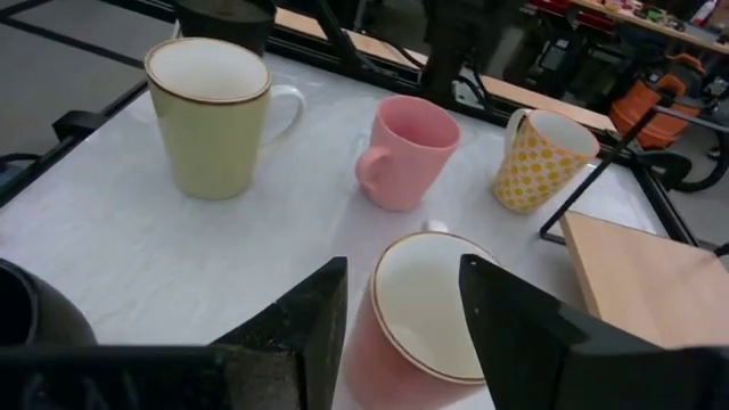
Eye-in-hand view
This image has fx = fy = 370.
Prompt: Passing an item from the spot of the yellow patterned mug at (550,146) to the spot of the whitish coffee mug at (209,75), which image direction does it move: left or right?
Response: Left

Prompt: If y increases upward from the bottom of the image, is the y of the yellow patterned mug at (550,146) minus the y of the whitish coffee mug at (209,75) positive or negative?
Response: Negative

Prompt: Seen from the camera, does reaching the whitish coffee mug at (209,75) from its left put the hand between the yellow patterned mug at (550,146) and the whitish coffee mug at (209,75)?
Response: No

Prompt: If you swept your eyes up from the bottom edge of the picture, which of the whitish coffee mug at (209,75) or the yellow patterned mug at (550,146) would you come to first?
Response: The yellow patterned mug

